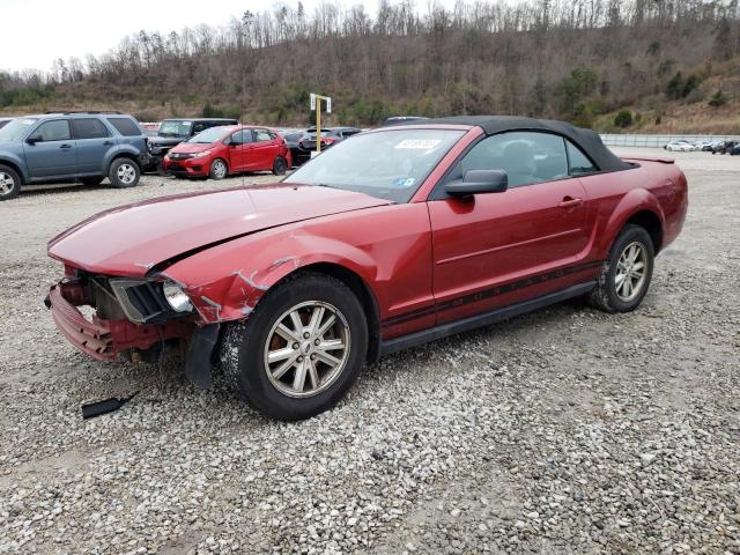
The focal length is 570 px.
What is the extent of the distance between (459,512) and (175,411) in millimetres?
1576

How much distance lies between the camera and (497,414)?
3000mm

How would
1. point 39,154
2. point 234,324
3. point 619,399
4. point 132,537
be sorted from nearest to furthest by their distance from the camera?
1. point 132,537
2. point 234,324
3. point 619,399
4. point 39,154

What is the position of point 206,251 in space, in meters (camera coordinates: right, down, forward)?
(-0.75, -0.12, 2.62)

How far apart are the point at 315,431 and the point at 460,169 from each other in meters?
1.75

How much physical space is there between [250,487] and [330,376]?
72 centimetres

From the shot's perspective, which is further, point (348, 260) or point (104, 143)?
point (104, 143)

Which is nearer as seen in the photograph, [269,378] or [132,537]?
[132,537]

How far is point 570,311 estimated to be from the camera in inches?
182

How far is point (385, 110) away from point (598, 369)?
240 ft

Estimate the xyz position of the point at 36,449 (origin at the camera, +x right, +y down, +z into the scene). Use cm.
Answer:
(-156, 80, 267)

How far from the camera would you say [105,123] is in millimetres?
12969

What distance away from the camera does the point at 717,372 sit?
3.50 m

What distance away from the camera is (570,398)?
10.5 feet

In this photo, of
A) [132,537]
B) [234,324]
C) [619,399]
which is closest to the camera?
[132,537]

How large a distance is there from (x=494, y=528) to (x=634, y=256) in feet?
10.2

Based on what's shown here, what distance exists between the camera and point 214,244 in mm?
2668

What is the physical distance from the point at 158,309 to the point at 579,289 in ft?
9.80

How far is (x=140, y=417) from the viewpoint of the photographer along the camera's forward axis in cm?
293

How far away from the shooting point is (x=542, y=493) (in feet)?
7.81

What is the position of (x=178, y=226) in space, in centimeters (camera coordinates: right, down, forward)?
(-94, -25, 283)

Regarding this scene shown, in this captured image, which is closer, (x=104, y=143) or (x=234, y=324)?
(x=234, y=324)

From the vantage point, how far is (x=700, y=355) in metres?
3.76
